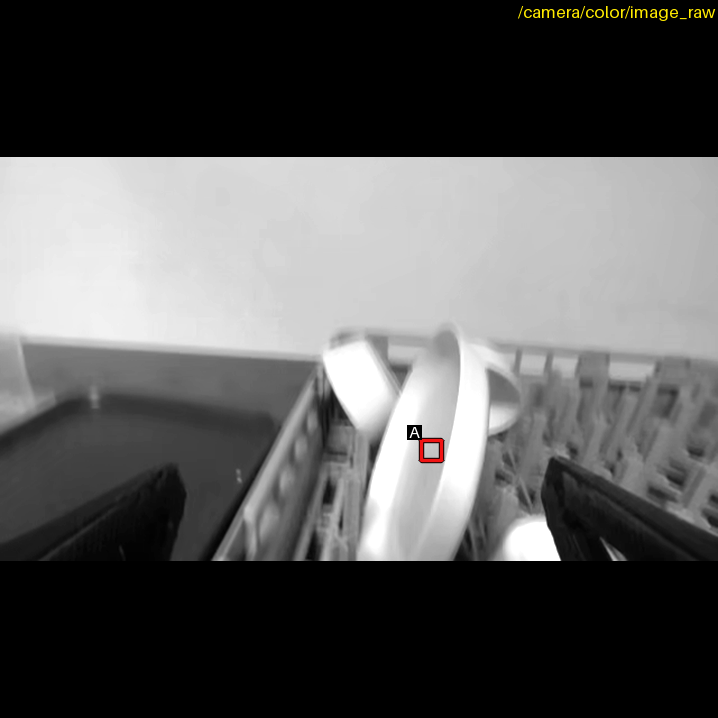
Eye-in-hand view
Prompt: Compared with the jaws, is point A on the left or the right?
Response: right

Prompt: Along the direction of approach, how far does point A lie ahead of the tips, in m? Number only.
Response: 0.162

